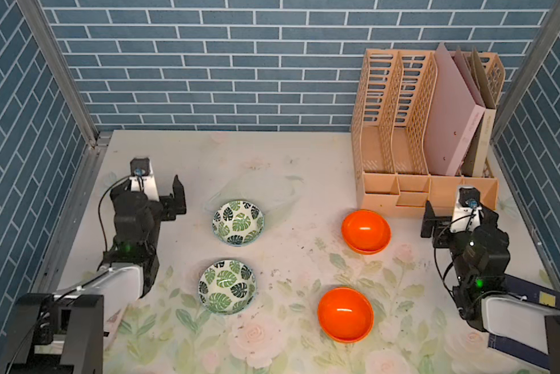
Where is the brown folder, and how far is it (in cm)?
(478, 150), 95.7 cm
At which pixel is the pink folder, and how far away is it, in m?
(458, 110), 0.875 m
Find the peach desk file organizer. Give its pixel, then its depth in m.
(495, 69), 1.045 m
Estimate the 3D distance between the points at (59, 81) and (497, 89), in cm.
111.0
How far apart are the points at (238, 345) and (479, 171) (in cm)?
68.4
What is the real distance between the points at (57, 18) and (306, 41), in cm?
59.2
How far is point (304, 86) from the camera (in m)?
1.139
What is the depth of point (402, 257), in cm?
98.4
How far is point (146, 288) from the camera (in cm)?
68.5
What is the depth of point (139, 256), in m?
0.710
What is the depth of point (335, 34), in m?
1.016
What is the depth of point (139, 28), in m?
1.012
